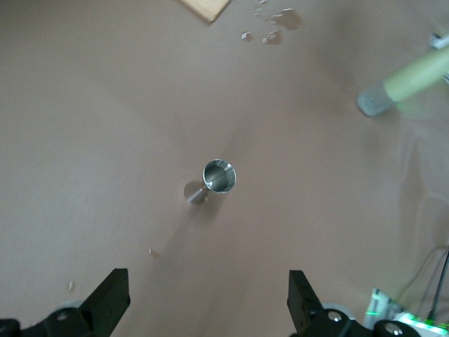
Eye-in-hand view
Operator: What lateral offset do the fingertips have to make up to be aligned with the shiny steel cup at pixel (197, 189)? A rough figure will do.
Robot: It comes to 4 centimetres left.
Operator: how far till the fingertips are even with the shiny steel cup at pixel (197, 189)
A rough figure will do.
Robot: 32 centimetres.
